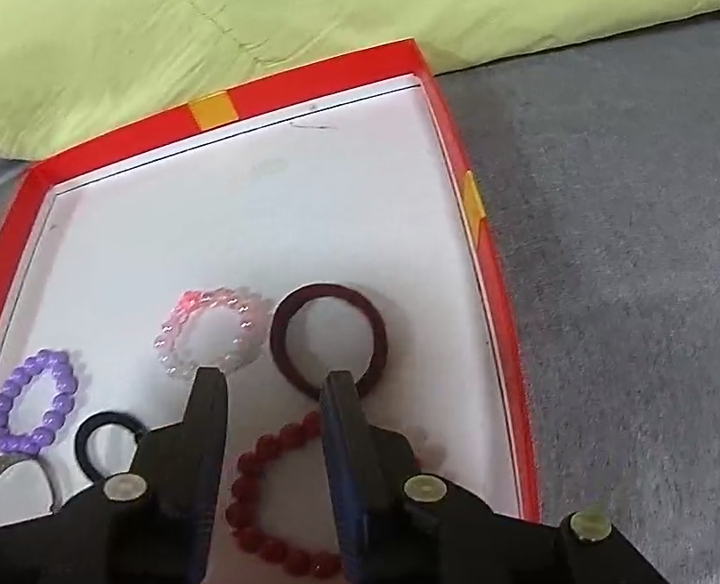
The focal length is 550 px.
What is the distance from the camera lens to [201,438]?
96 mm

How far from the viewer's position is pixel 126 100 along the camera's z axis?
333 mm

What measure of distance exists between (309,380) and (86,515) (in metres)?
0.136

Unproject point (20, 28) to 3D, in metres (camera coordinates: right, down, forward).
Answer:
(-0.229, -0.181, 0.291)

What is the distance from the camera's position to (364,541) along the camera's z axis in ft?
0.257

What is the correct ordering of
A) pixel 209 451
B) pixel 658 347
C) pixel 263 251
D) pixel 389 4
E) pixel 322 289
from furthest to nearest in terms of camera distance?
pixel 389 4 > pixel 263 251 > pixel 322 289 > pixel 658 347 > pixel 209 451

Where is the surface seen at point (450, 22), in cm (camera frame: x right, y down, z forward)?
(5.6, -14.8, 27.7)

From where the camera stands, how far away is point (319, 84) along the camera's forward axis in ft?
0.968

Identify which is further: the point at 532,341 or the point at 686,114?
the point at 686,114

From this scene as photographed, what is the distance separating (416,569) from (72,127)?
1.266 feet

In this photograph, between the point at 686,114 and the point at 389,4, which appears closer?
the point at 686,114

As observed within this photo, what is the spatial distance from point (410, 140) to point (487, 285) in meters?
0.105

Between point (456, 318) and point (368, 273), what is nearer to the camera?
point (456, 318)

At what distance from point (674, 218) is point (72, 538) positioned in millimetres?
239

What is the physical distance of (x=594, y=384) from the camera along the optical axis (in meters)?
0.181

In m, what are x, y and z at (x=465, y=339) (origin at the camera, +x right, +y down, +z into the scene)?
(0.039, 0.018, 0.200)

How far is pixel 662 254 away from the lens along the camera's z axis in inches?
7.95

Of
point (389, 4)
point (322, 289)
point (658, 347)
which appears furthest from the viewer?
point (389, 4)

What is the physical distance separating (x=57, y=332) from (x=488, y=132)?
249 mm

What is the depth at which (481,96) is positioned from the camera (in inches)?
11.20

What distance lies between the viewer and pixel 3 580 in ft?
0.196

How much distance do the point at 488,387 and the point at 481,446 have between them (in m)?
0.022

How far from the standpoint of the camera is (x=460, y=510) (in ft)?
0.262
